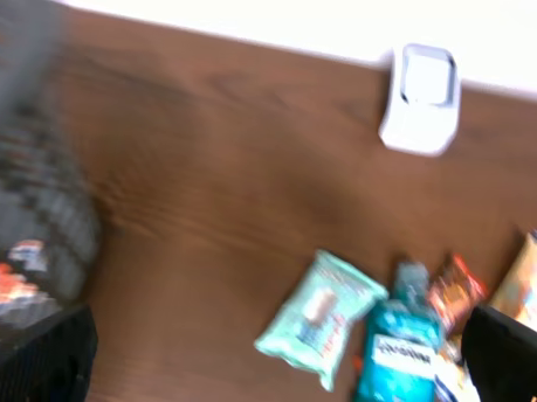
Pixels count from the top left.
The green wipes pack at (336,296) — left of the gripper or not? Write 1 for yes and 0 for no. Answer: 0
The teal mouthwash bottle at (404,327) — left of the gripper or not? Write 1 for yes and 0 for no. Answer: 0
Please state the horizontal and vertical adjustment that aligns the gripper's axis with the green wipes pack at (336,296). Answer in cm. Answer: The alignment correction needed for the green wipes pack at (336,296) in gripper coordinates is 6.0 centimetres right and 19.3 centimetres down.
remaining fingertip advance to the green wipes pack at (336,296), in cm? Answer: The forward distance from the fingertips along the gripper's axis to the green wipes pack at (336,296) is 23.0 centimetres.
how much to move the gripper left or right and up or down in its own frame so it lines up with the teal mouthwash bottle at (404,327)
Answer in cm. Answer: In the gripper frame, pointing the fingers straight at the teal mouthwash bottle at (404,327) calls for a shift of 12.3 centimetres right and 20.7 centimetres down.
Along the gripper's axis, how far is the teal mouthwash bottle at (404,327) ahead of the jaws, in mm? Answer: Ignoring sideways offset, the teal mouthwash bottle at (404,327) is ahead of the fingertips along the approach axis by 201 millimetres.
